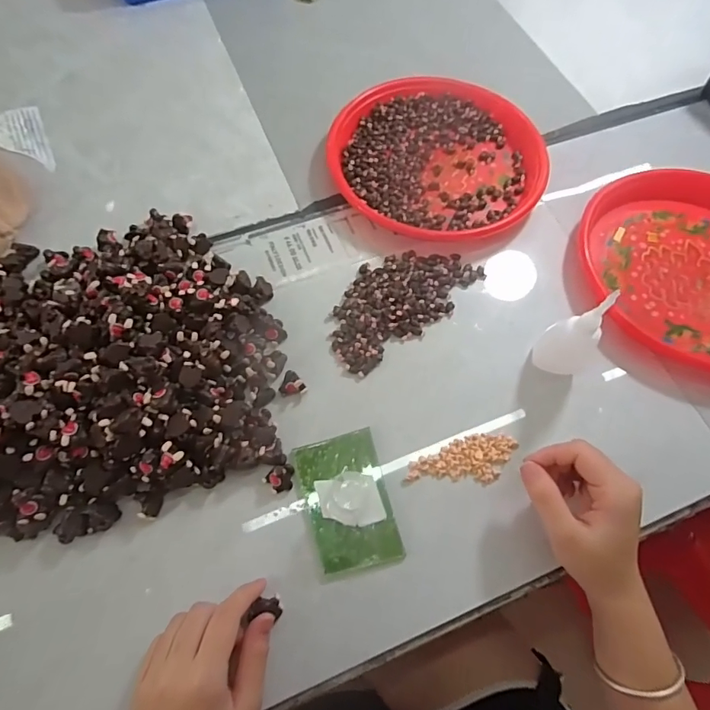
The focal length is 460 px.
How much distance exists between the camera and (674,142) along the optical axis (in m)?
0.551

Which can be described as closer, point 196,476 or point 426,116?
point 196,476

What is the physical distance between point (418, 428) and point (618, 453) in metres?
0.177

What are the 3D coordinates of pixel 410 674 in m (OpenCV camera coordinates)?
(0.058, 0.333, 0.477)

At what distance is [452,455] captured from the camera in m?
0.388

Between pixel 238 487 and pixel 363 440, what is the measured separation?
0.361 feet

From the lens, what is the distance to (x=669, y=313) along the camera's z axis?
1.485 feet

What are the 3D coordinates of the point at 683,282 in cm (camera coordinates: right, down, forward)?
(33.6, -7.4, 46.8)

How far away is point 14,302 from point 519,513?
45.9cm

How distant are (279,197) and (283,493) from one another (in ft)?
1.044

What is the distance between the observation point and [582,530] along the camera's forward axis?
312 mm

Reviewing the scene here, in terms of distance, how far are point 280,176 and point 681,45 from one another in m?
0.601

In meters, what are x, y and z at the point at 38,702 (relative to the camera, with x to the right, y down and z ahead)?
(-0.211, 0.232, 0.305)

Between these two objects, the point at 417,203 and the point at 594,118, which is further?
the point at 594,118

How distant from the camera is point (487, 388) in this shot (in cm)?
42.4

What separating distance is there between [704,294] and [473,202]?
251 mm

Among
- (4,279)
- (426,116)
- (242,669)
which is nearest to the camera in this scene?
(242,669)

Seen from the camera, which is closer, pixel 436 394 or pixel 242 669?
pixel 242 669

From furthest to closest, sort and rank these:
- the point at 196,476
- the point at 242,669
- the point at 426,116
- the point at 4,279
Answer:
1. the point at 426,116
2. the point at 4,279
3. the point at 196,476
4. the point at 242,669

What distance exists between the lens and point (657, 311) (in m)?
0.454

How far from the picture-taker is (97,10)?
62.1 centimetres

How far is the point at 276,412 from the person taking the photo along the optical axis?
40.1cm

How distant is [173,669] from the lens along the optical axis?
28.2 cm
